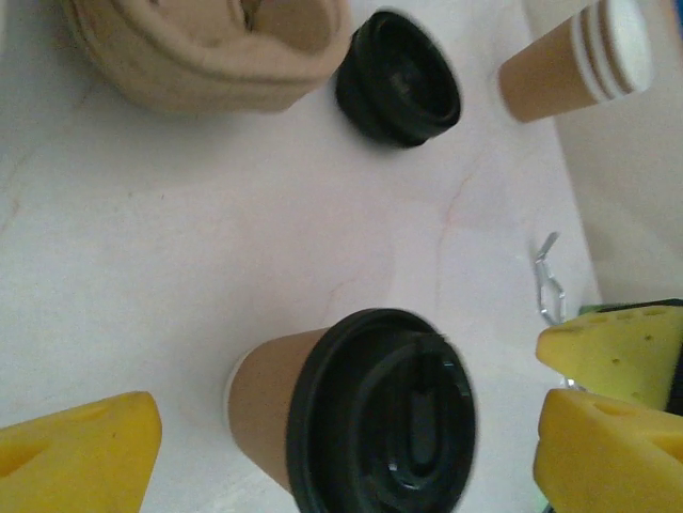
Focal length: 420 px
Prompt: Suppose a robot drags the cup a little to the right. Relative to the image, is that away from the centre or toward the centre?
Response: Away from the centre

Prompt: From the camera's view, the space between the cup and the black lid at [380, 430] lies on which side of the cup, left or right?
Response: Left

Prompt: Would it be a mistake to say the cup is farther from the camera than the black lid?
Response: No

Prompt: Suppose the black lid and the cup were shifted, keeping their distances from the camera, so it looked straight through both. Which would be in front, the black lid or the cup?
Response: The black lid

